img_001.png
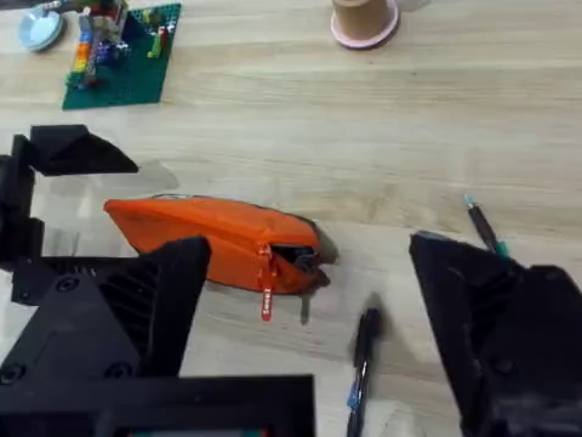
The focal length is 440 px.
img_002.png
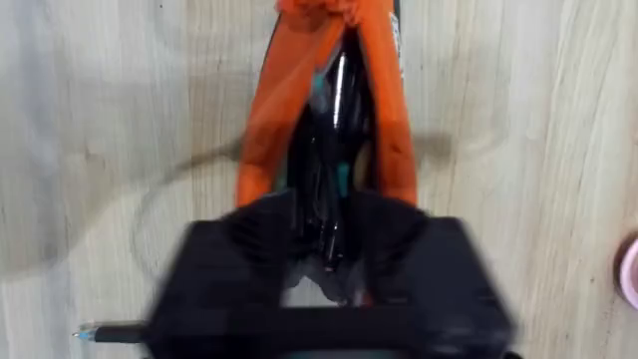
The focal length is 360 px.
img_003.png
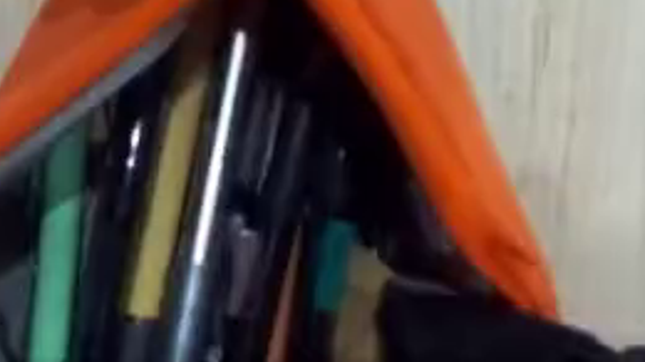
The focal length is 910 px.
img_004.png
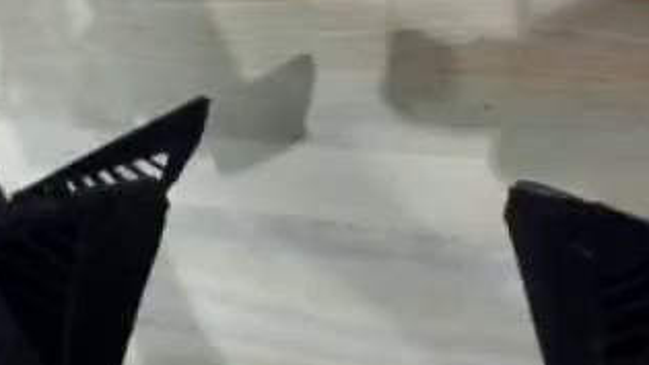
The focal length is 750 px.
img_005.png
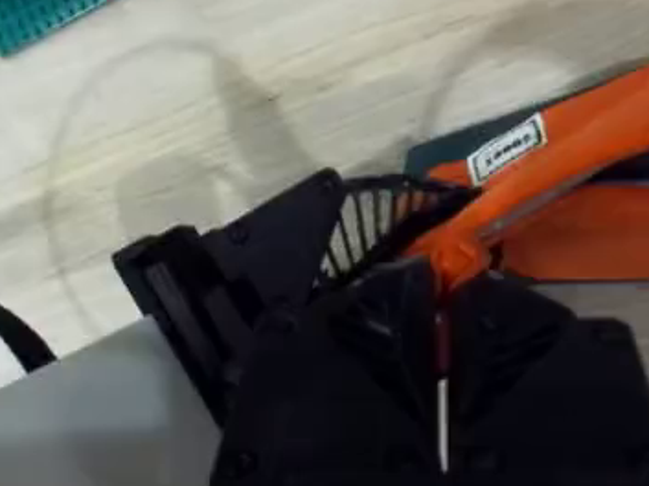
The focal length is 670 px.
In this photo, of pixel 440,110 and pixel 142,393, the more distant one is pixel 440,110.
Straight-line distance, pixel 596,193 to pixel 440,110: 10 cm.
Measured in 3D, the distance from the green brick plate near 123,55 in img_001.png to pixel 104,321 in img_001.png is 60 cm.
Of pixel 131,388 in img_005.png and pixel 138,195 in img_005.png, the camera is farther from pixel 138,195 in img_005.png.
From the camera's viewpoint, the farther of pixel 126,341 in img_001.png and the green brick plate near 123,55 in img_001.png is the green brick plate near 123,55 in img_001.png.
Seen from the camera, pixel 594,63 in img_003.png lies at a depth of 29 cm.
